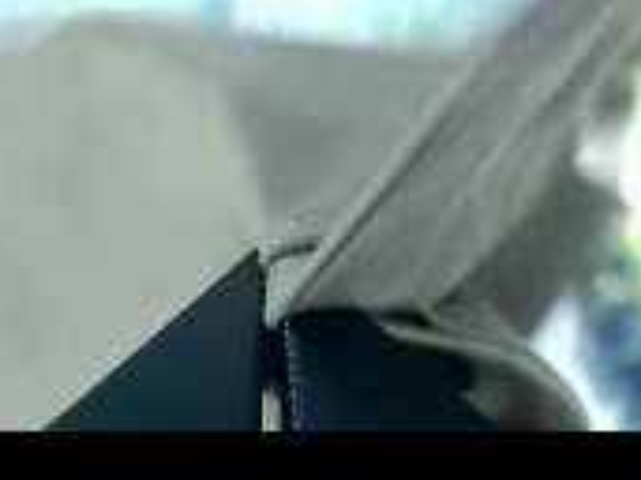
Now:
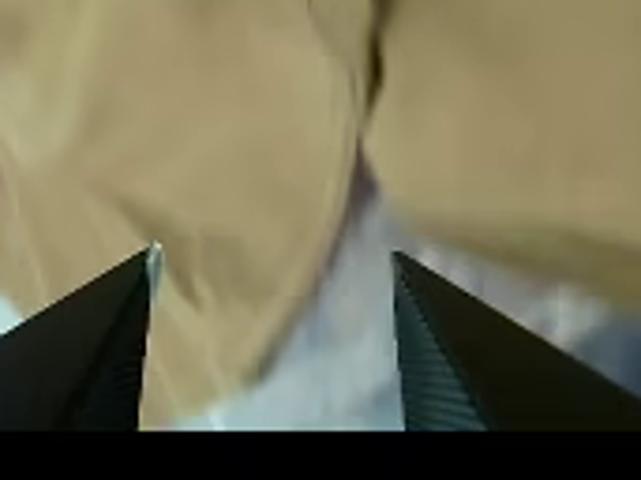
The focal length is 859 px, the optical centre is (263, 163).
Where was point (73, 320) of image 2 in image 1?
on the gripper
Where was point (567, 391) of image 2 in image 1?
on the gripper
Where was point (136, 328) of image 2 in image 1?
on the gripper
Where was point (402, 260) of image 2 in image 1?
on the gripper
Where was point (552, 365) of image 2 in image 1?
on the gripper
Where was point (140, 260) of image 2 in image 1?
on the gripper
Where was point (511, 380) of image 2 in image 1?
on the gripper
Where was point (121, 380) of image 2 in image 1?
on the gripper
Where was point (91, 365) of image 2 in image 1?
on the gripper
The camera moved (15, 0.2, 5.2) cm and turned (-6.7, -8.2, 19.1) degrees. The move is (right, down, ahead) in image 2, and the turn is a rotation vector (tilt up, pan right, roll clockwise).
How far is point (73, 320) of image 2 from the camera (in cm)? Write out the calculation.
In image 1: it moves with the camera, so can't triangulate
Depth by eye ≈ 15.6 cm
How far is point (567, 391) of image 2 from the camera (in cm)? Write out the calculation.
In image 1: it moves with the camera, so can't triangulate
Depth by eye ≈ 13.1 cm
